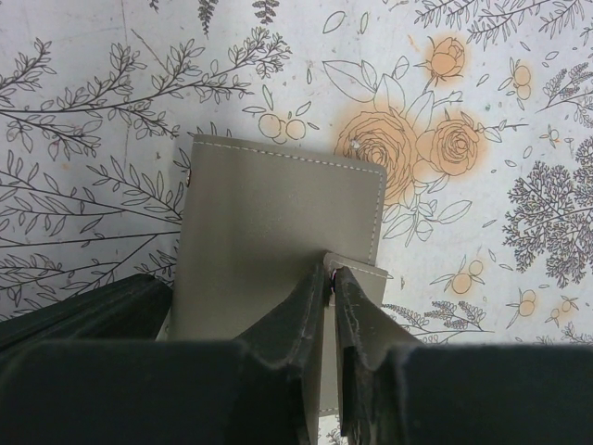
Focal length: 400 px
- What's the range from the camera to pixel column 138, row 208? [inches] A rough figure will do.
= 6
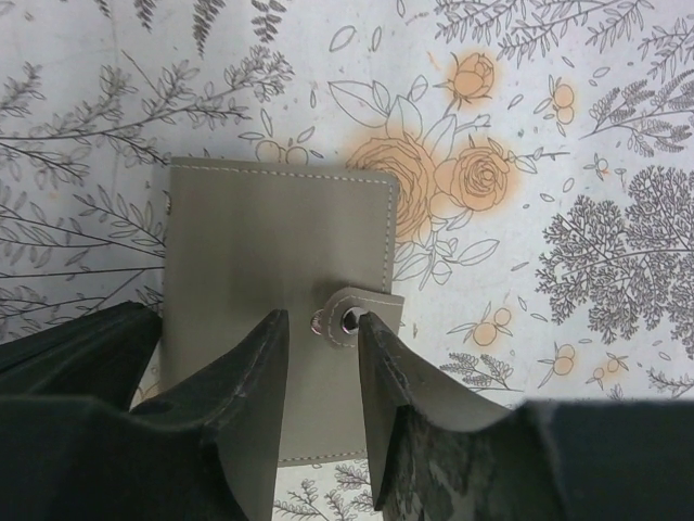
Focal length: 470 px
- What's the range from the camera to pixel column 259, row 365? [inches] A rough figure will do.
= 4
